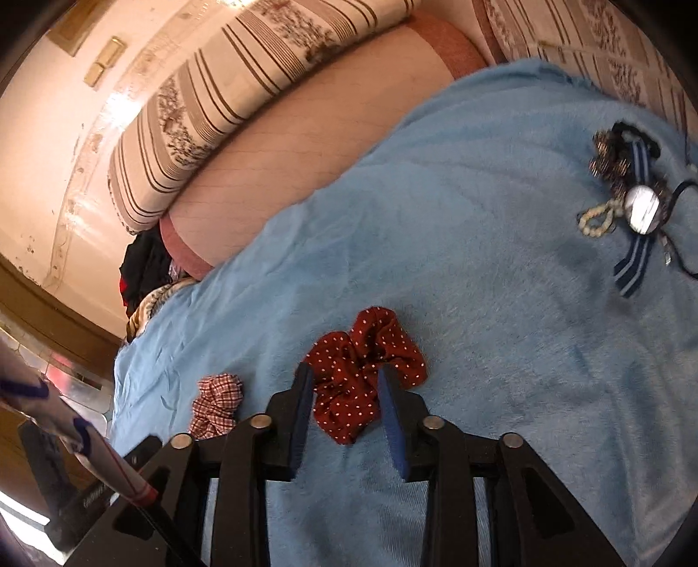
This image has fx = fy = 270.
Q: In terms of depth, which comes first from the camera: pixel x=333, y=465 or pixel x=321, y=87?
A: Pixel x=333, y=465
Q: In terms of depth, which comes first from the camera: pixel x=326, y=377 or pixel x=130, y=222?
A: Pixel x=326, y=377
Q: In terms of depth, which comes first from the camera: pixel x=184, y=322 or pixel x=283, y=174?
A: Pixel x=283, y=174
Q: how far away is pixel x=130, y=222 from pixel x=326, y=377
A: 0.566 meters
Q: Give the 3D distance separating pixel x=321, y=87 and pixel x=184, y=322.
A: 0.534 meters
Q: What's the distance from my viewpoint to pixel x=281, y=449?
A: 0.068 meters
